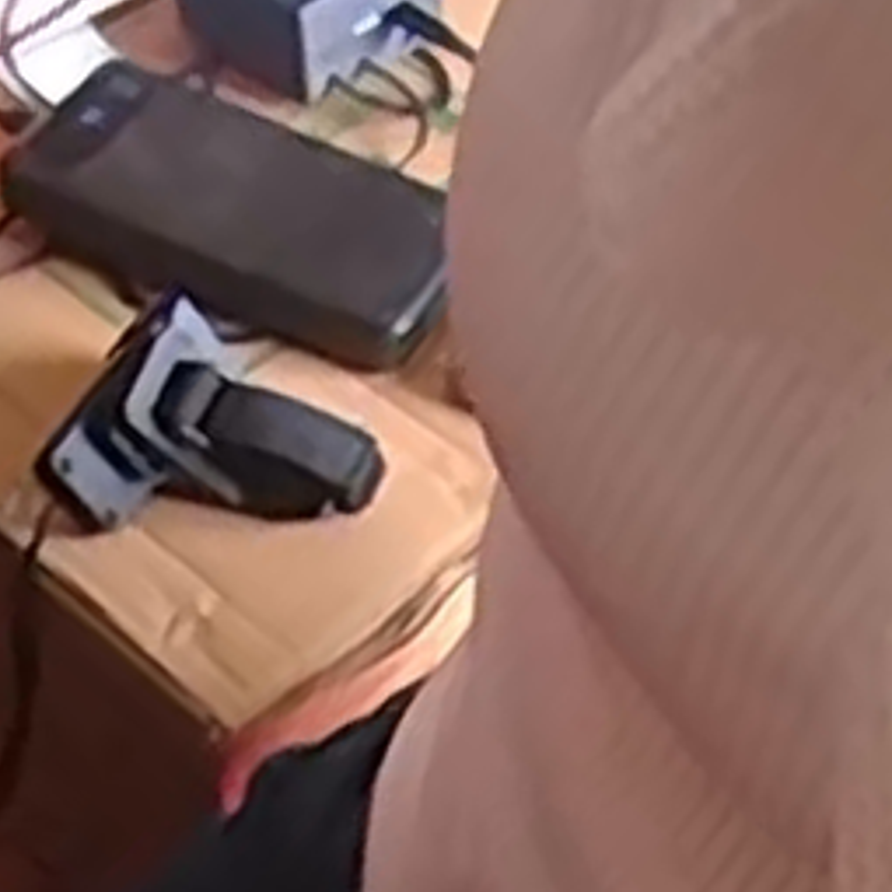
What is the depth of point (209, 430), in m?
0.635
